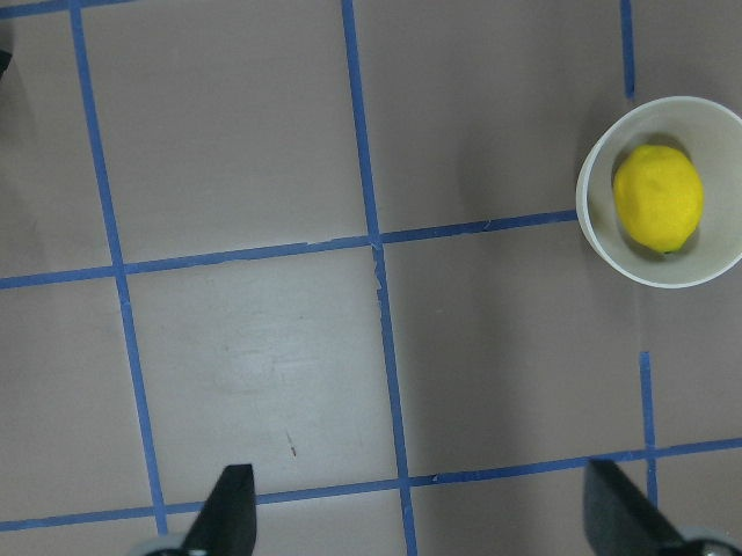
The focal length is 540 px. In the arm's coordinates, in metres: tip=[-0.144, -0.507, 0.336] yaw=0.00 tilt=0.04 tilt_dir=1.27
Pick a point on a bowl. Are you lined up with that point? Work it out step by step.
Bowl: at (697, 126)
Spot straight below the gripper: (386, 312)
Offset right in the image ≈ 0.262 m
Offset up in the image ≈ 0.156 m
Image right, in the arm's axes = (cos(yaw), sin(yaw)) = (cos(0.00), sin(0.00)) = (1.000, 0.000)
Image up, in the arm's axes = (-sin(yaw), cos(yaw)) = (0.000, 1.000)
Move = offset right × image right + offset up × image up = 0.262 × (1.000, 0.000) + 0.156 × (0.000, 1.000) = (0.262, 0.156) m
New position = tip + move = (-0.144, -0.507) + (0.262, 0.156) = (0.118, -0.351) m
Distance to move = √(0.262² + 0.156²) = 0.305 m
Lined up (within 0.02 m)? 0.305 ≥ 0.02, so no
